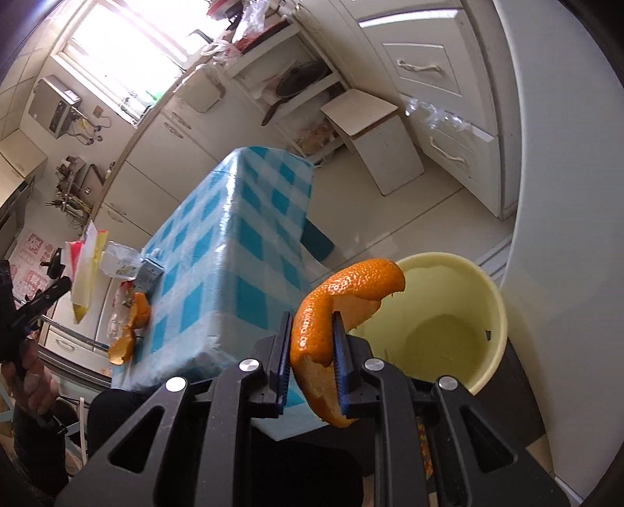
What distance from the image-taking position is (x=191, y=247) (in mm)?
382

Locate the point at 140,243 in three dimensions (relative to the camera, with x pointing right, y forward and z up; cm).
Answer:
(-122.0, 139.0, 13.0)

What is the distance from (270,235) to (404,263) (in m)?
0.24

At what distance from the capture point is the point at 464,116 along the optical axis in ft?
1.01

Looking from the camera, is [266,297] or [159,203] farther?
[159,203]

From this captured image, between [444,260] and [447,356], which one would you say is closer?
[444,260]

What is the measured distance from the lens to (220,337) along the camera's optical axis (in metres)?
0.22

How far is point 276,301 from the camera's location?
1.132 feet

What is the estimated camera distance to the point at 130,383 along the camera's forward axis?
30.9 cm

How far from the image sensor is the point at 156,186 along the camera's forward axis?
1153 mm

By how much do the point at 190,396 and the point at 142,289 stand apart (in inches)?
18.34

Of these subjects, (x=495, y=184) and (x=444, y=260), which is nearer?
(x=444, y=260)

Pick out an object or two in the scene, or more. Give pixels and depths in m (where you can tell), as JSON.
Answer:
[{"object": "bin", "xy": [449, 324], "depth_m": 0.409}, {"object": "window", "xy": [117, 59]}, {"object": "white stool", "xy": [374, 133], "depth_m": 0.585}, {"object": "table", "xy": [234, 242], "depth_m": 0.312}]

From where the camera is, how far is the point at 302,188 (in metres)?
0.67

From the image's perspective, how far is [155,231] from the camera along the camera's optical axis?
1367mm

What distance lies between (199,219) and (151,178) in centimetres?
106.8

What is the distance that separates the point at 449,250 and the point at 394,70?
1.552ft

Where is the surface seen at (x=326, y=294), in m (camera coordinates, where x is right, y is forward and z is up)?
(0.007, 0.116, -0.016)
